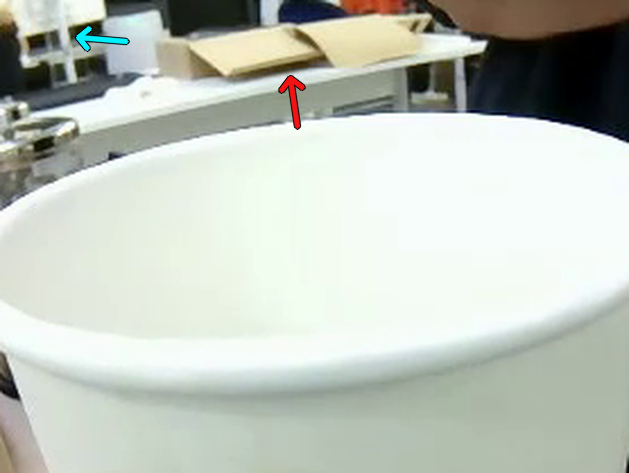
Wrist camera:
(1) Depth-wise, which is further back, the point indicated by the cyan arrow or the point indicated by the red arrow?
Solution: The point indicated by the cyan arrow
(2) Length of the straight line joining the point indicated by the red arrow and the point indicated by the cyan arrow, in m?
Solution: About 3.41 metres
